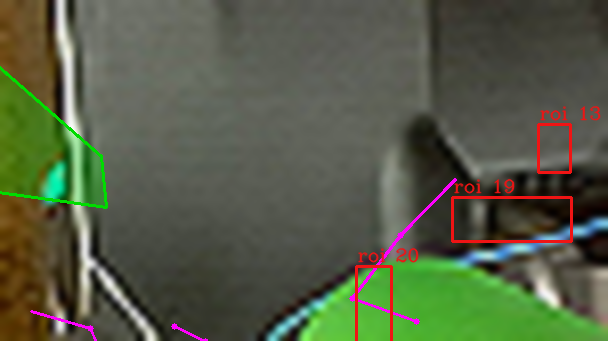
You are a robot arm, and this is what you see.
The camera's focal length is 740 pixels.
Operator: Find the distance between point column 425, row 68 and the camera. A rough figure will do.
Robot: 0.48 m or so.
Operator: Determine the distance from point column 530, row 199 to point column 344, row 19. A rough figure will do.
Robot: Straight line: 0.18 m.
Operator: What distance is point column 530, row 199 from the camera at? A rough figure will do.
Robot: Point column 530, row 199 sits about 0.52 m away.
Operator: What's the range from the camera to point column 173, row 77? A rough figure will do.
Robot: It's 0.43 m away.
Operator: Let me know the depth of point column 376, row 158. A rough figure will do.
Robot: 0.47 m from the camera.
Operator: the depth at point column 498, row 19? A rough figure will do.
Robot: That's 0.54 m.
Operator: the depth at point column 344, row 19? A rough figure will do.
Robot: Its depth is about 0.47 m.
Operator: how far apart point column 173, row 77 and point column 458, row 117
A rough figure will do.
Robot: It comes to 0.21 m.
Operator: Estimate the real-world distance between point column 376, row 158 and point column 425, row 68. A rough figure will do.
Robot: ~0.06 m
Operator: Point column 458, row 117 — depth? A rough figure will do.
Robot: Its depth is about 0.53 m.
